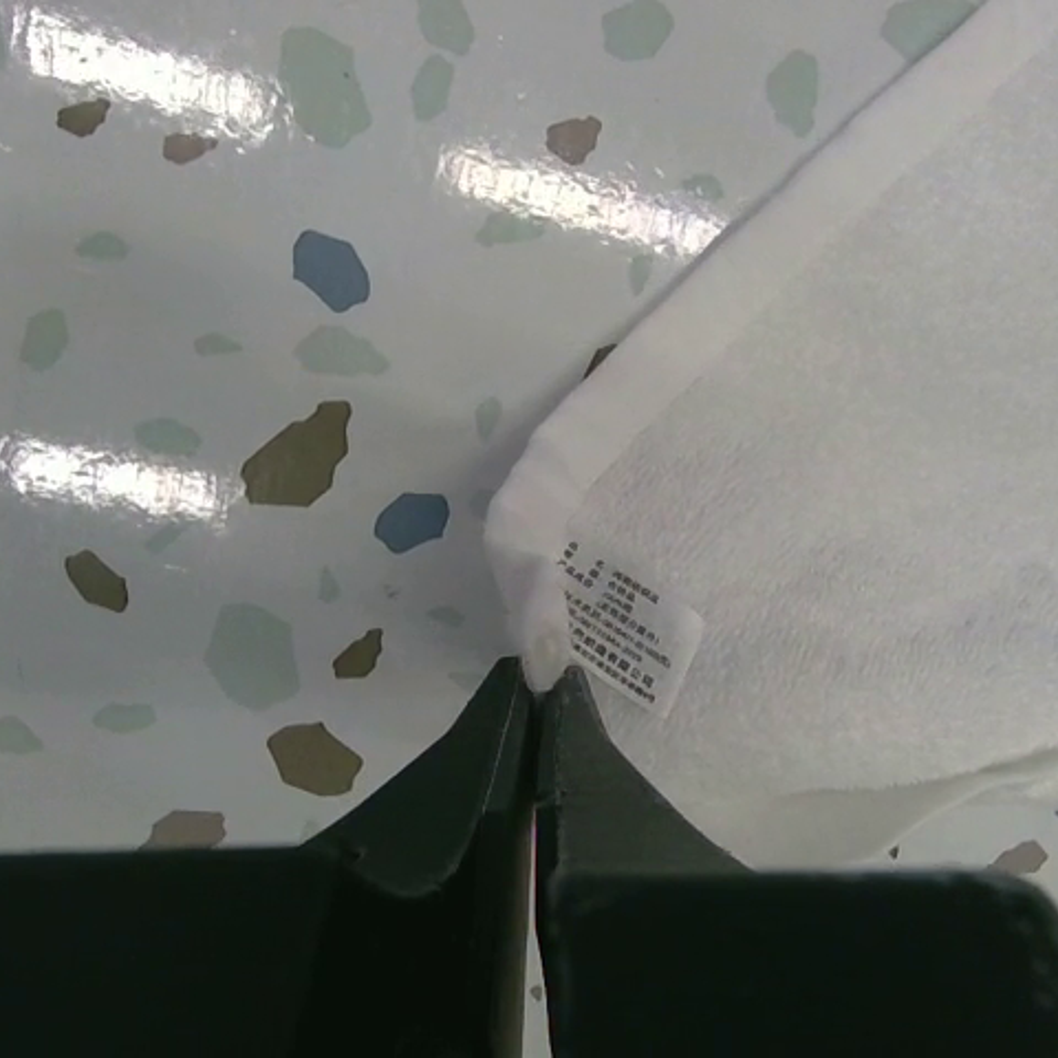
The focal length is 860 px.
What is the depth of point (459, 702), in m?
0.192
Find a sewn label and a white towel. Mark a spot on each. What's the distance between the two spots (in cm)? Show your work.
Sewn label: at (633, 638), depth ≈ 19.7 cm
White towel: at (937, 439), depth ≈ 20.1 cm
Offset across the image ≈ 8.5 cm
Depth offset = 20.1 - 19.7 = 0.4 cm
Straight-line distance = √(offset across the image² + depth offset²) = √(8.5² + 0.4²) = 8.5 cm
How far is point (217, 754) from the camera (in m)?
0.181
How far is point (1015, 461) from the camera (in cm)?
20.9
